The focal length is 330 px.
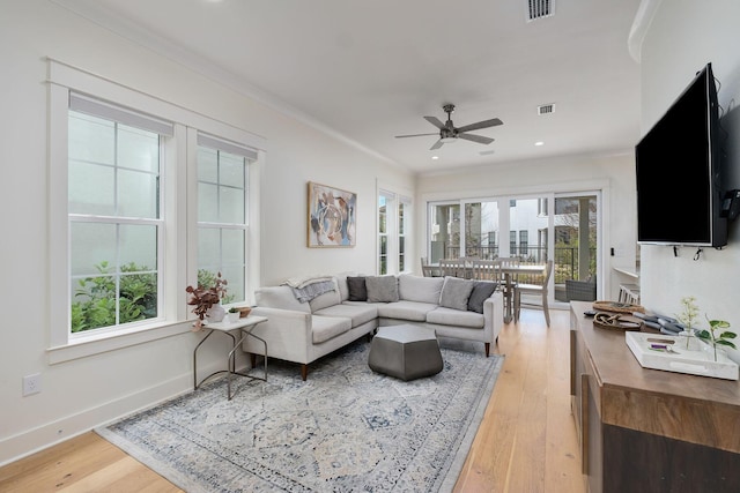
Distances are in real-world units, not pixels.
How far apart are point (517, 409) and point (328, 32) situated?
3127 millimetres

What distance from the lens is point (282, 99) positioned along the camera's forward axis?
366cm

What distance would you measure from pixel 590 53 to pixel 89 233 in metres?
4.09

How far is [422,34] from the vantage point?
2.50m

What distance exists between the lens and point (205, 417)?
7.64ft

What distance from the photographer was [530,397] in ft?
8.67

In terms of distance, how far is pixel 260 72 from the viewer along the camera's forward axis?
307cm

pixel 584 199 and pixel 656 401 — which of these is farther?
pixel 584 199

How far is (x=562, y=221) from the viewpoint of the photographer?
6.11 meters

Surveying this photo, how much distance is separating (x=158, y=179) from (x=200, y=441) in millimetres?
2013

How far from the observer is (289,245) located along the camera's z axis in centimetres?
395

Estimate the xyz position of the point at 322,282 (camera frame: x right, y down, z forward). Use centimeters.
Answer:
(-57, 43, 399)

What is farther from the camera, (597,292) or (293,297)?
(597,292)

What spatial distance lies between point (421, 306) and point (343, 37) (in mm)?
2982

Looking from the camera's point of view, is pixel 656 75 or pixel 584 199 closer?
pixel 656 75

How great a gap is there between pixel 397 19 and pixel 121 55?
1.99m

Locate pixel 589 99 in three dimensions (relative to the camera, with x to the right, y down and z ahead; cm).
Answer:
(238, -159, 362)

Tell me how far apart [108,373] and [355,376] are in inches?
72.7

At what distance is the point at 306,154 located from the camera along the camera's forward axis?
4.22 meters

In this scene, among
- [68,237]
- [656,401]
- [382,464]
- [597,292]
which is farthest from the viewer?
[597,292]

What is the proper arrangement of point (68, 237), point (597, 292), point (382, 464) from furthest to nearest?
1. point (597, 292)
2. point (68, 237)
3. point (382, 464)

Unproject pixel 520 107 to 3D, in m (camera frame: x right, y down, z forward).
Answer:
(1.73, -1.60, 3.83)

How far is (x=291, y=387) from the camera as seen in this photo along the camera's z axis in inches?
110
